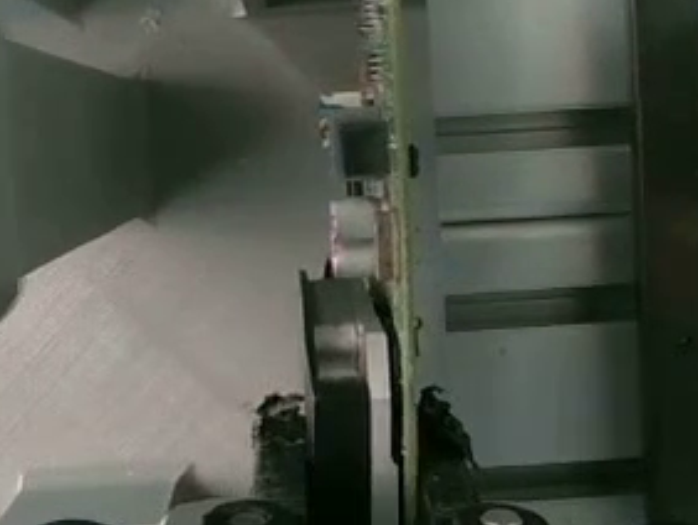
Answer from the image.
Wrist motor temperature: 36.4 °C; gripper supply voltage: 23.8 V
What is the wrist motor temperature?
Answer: 36.4 °C
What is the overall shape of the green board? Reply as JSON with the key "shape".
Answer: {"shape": "thin and flat"}
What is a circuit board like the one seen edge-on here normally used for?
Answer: Connecting electronic components
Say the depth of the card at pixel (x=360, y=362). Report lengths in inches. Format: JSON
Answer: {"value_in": 5.5}
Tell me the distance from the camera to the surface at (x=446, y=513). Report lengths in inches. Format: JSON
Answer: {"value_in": 4.6}
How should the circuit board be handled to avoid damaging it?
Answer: Hold it gently by its edges and avoid pressing on the small parts mounted on it.
